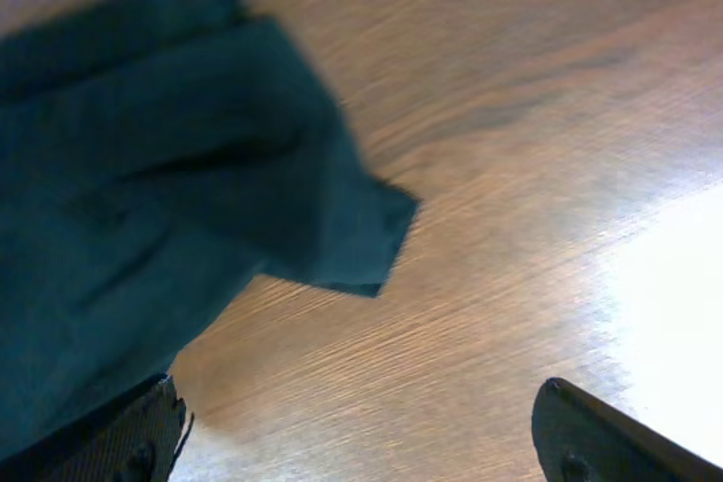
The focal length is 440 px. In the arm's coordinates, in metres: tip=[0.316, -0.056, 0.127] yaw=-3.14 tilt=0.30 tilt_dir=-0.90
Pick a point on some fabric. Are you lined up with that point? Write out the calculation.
Fabric: pixel (150, 176)
Going straight down, the gripper lands at: (406, 257)
Offset right in the image ≈ -0.145 m
Offset up in the image ≈ 0.040 m
Image right, in the arm's axes = (cos(yaw), sin(yaw)) = (cos(-3.14), sin(-3.14)) = (-1.000, -0.002)
Image up, in the arm's axes = (-sin(yaw), cos(yaw)) = (0.002, -1.000)
Move = offset right × image right + offset up × image up = -0.145 × (-1.000, -0.002) + 0.040 × (0.002, -1.000) = (0.145, -0.040) m
New position = tip + move = (0.316, -0.056) + (0.145, -0.040) = (0.461, -0.096) m
Length of the move = √(0.145² + (-0.040)²) = 0.150 m
Lined up (within 0.02 m)? 0.150 ≥ 0.02, so no
